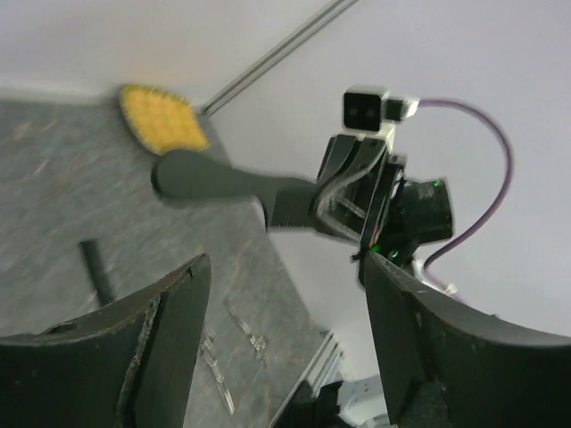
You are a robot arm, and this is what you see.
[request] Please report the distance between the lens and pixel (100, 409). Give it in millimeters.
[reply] 66 mm
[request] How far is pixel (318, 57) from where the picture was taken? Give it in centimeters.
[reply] 85.6 cm
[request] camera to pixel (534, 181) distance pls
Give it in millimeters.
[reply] 731 mm
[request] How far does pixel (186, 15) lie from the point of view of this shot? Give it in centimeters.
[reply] 60.8 cm
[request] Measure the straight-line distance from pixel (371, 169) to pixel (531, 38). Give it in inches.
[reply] 24.6 in
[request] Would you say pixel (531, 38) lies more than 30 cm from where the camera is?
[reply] yes
